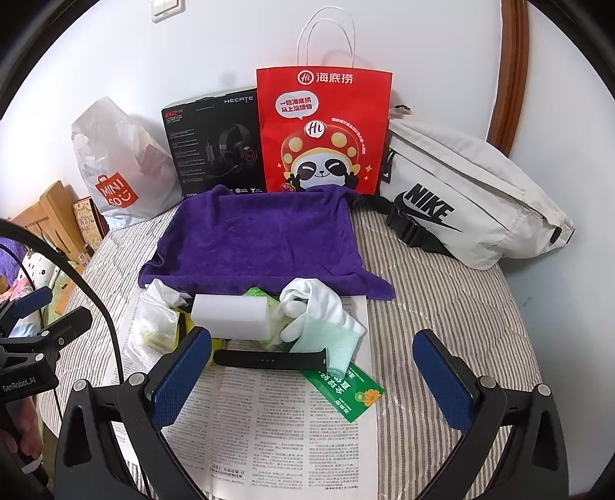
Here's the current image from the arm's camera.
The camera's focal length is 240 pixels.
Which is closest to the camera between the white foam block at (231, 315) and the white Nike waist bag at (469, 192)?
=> the white foam block
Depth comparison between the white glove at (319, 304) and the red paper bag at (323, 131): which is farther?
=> the red paper bag
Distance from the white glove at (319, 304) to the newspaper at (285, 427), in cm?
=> about 14.5 centimetres
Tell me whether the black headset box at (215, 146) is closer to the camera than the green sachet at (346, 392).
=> no
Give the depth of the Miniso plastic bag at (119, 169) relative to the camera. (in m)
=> about 0.322 metres
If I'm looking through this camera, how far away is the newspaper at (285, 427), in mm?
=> about 206 millimetres
